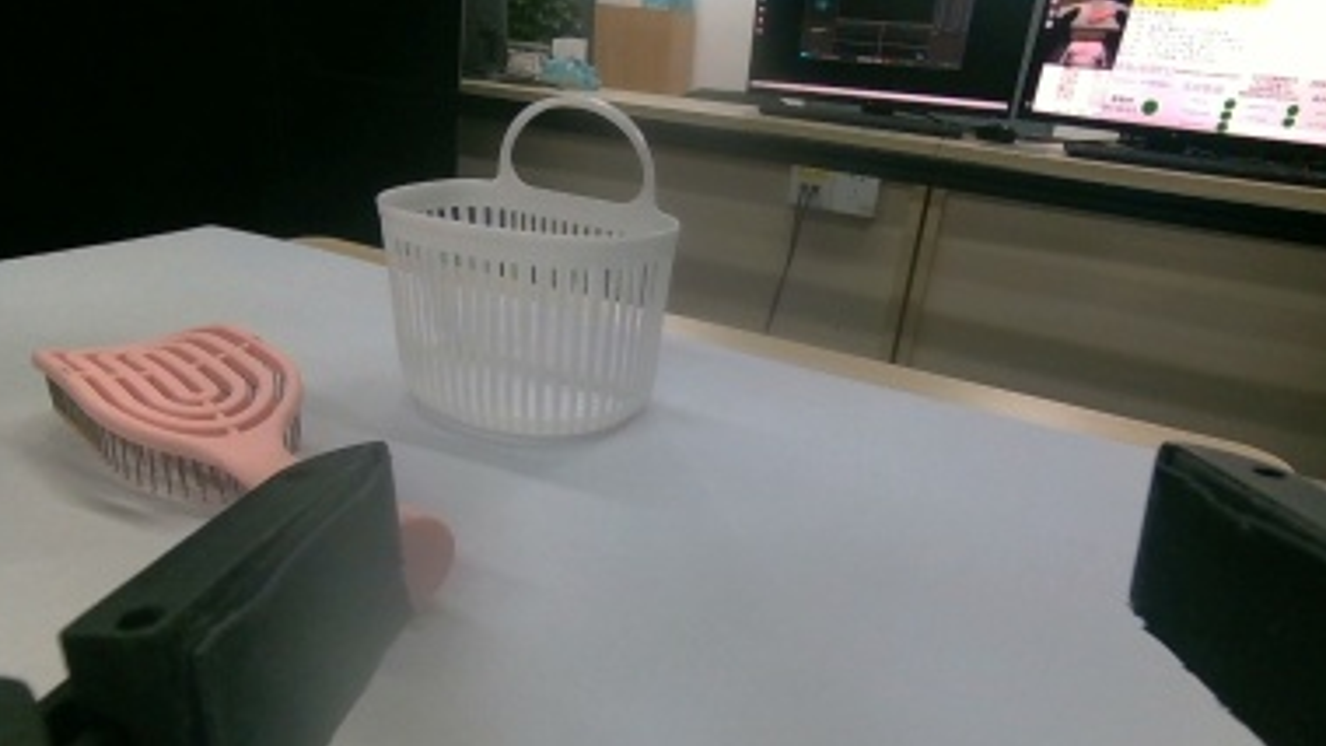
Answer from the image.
Side to side, the width of the basket is about 12.6 centimetres.
The range from the camera to the pink hairbrush is 28.2 centimetres.
